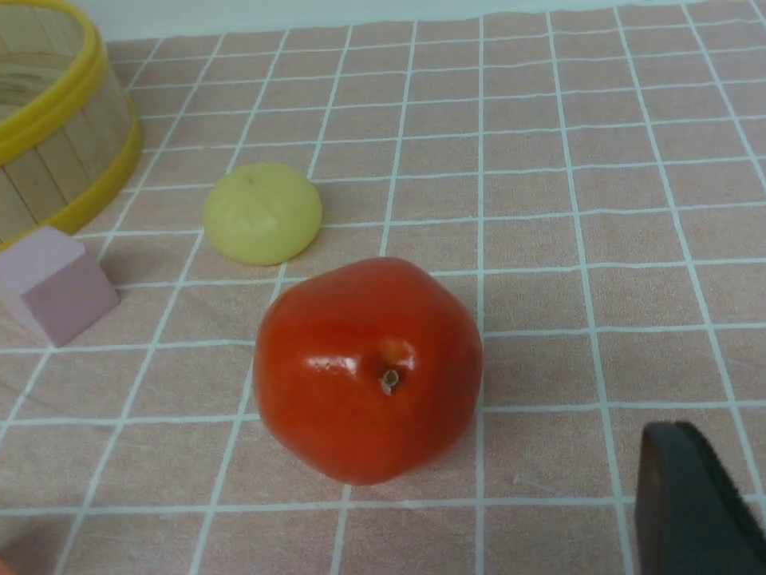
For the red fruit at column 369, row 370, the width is 7.7 centimetres.
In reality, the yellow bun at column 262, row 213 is 5.5 centimetres wide.
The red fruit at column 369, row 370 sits 21.7 centimetres from the camera.
